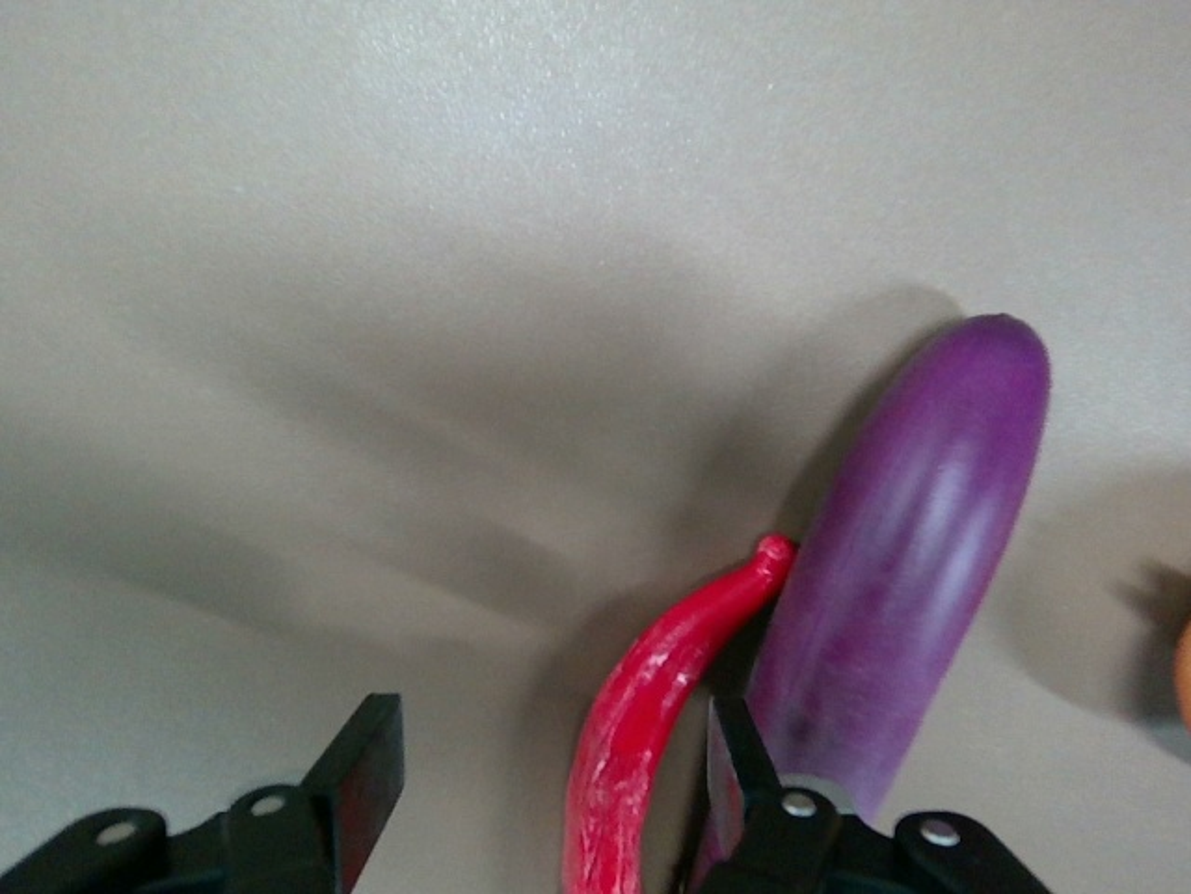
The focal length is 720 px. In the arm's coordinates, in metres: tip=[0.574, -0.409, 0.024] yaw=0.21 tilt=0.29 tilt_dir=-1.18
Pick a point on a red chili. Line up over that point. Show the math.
Red chili: at (642, 697)
Spot straight below the gripper: (556, 636)
Offset right in the image ≈ 0.021 m
Offset up in the image ≈ -0.003 m
Image right, in the arm's axes = (cos(yaw), sin(yaw)) = (cos(0.21), sin(0.21)) = (0.978, 0.208)
Image up, in the arm's axes = (-sin(yaw), cos(yaw)) = (-0.208, 0.978)
Move = offset right * image right + offset up * image up = 0.021 * (0.978, 0.208) + (-0.003) * (-0.208, 0.978) = (0.021, 0.001) m
New position = tip + move = (0.574, -0.409) + (0.021, 0.001) = (0.595, -0.408) m
Distance to move = sqrt(0.021^2 + 0.001^2) = 0.021 m
Lined up already (within 0.02 m)? 0.021 >= 0.02, so no
